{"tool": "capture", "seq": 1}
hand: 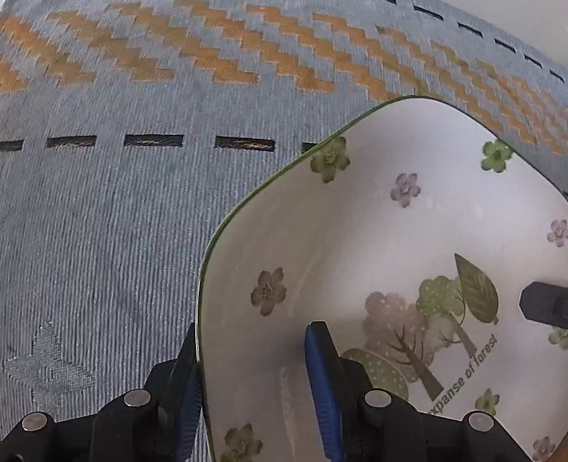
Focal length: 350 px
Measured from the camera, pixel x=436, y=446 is 62 millimeters away.
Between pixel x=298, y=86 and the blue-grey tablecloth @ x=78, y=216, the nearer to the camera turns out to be the blue-grey tablecloth @ x=78, y=216.
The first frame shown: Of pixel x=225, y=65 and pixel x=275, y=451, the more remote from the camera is pixel x=225, y=65.
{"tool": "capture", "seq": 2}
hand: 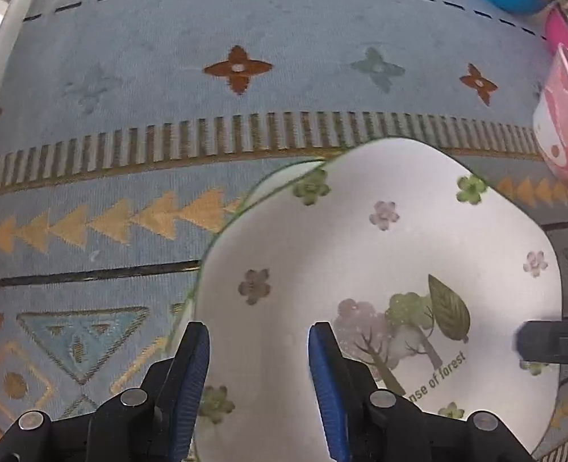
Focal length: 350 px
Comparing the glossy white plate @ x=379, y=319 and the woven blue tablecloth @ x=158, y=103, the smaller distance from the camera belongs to the glossy white plate.
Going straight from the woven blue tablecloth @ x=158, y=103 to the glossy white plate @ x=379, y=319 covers 175 millimeters.
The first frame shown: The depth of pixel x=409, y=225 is 140 millimeters.
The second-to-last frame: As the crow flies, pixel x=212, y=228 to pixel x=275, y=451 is 87 millimeters.
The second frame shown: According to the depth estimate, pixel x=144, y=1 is 214 millimeters from the camera.
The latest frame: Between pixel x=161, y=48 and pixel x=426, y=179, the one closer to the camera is pixel x=426, y=179.
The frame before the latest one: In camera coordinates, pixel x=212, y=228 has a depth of 136 millimeters.
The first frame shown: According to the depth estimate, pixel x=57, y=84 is 135 millimeters from the camera.
